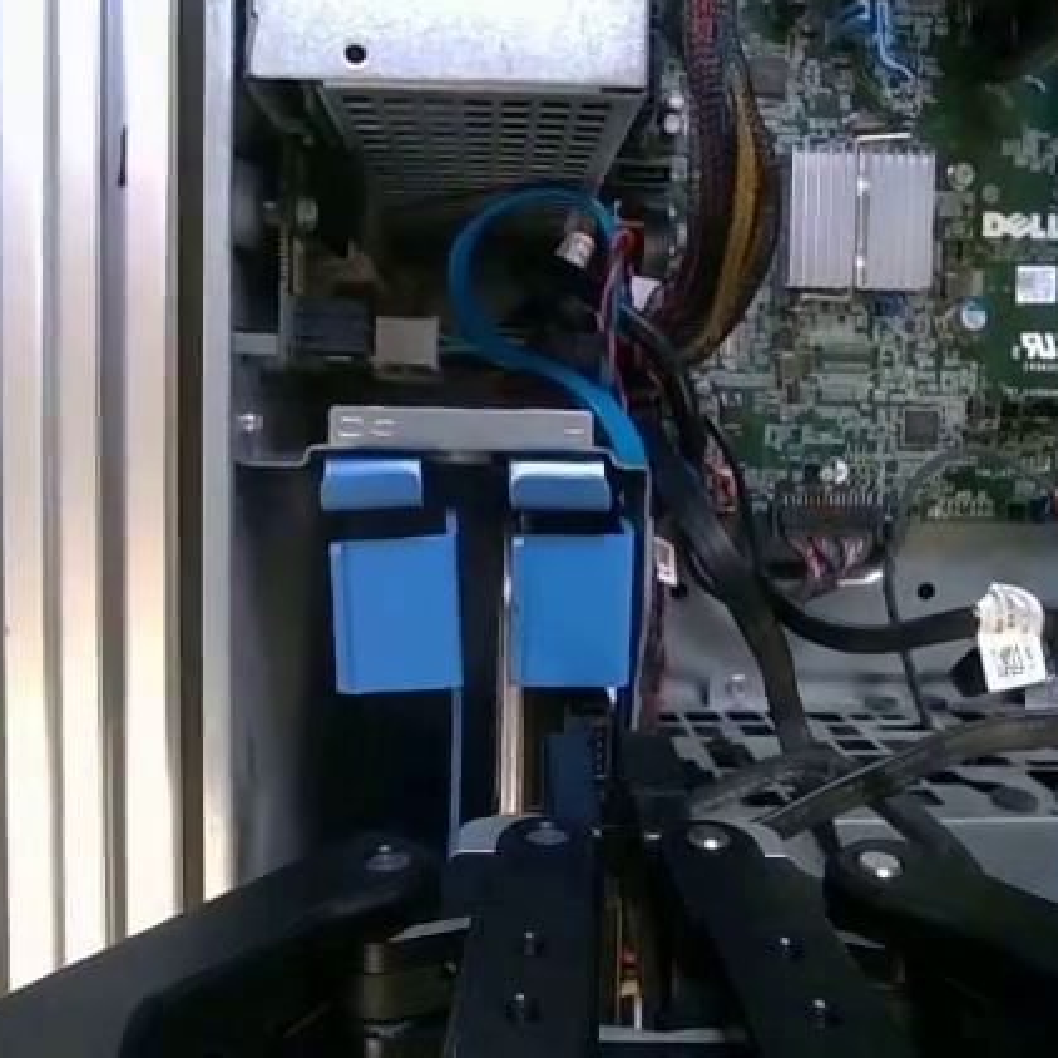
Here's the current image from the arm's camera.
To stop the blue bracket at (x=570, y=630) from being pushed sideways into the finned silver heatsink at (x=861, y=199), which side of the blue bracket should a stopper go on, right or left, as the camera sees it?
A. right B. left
A. right
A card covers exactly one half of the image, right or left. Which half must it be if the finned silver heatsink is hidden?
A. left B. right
B. right
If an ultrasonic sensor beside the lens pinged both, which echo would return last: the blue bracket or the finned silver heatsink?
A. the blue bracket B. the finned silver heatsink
B. the finned silver heatsink
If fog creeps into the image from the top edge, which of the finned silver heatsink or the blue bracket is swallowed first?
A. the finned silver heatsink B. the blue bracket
A. the finned silver heatsink
